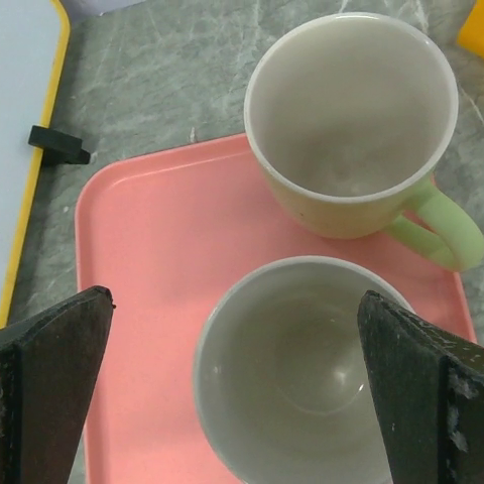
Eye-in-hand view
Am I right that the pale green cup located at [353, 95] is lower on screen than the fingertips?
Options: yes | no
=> no
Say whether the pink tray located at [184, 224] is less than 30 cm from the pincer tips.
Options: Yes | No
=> Yes
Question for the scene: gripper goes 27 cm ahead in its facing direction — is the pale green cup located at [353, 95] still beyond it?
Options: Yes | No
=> No
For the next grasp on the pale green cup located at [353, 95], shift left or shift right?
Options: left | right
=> right
